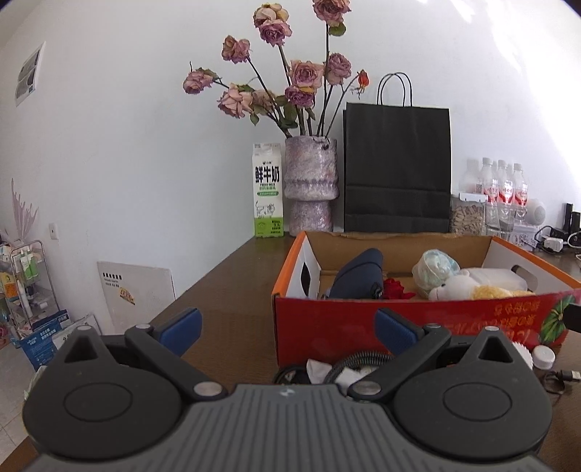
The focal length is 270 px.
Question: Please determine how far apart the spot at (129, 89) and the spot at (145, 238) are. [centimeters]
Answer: 56.2 cm

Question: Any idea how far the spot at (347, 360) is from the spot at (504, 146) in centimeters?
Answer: 79.4 cm

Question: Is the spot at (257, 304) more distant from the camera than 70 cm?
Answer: no

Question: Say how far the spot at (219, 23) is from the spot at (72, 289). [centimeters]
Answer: 137.9 cm

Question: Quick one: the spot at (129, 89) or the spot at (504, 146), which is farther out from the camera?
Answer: the spot at (129, 89)

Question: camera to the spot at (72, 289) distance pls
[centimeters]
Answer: 107.1 cm

